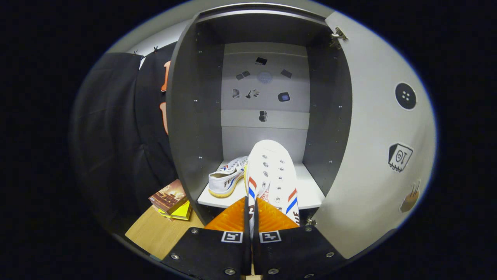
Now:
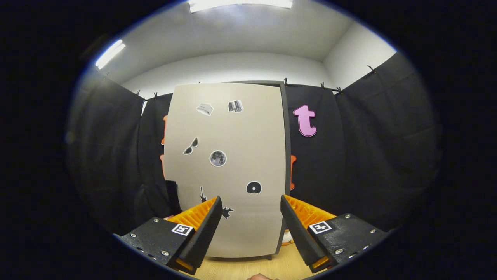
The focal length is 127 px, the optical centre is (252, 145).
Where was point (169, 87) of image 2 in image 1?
[173, 38]
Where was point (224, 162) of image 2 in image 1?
moved
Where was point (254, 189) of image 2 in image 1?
moved
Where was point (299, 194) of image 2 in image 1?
hidden
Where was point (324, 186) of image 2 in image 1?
hidden
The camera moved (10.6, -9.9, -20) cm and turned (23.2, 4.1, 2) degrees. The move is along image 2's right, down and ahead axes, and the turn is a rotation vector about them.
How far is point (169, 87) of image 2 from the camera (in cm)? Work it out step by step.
Match in image 1: (173, 38)
Lens distortion: too large to triangulate
Depth ≈ 129.2 cm
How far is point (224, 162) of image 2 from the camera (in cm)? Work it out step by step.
Match in image 1: it moved, so can't triangulate
Depth ≈ 31.8 cm
